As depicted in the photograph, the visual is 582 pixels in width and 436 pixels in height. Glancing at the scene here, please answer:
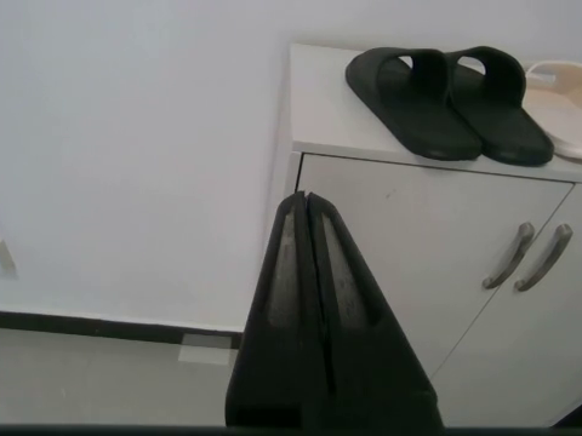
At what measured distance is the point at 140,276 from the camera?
899mm

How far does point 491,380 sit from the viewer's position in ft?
2.122

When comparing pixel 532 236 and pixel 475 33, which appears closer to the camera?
pixel 532 236

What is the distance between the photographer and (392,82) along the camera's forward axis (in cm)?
44.4

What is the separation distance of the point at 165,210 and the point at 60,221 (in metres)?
0.228

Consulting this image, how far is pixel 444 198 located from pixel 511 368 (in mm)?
392

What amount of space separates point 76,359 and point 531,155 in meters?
1.073

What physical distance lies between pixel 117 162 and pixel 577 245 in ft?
2.325

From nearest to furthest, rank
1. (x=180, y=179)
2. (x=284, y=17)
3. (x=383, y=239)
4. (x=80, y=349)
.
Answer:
(x=383, y=239)
(x=284, y=17)
(x=180, y=179)
(x=80, y=349)

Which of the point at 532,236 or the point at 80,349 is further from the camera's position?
the point at 80,349

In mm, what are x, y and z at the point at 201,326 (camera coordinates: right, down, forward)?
(-240, 287, 1026)

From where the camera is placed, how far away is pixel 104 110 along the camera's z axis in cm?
65.0

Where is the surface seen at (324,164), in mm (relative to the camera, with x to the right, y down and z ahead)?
(29, -49, 363)

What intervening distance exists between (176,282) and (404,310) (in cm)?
58.3

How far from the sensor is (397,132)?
37.2 cm

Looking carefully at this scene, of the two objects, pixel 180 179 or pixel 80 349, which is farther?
pixel 80 349

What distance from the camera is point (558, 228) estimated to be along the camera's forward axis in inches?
17.09

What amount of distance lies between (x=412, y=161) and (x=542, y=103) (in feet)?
0.766

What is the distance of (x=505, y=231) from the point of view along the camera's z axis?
43.4 cm

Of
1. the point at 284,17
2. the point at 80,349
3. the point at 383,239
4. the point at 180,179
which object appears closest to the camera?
the point at 383,239

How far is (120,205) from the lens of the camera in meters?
0.770

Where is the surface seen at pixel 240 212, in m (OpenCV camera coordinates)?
(-0.105, -0.011, 0.789)

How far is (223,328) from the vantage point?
3.386ft
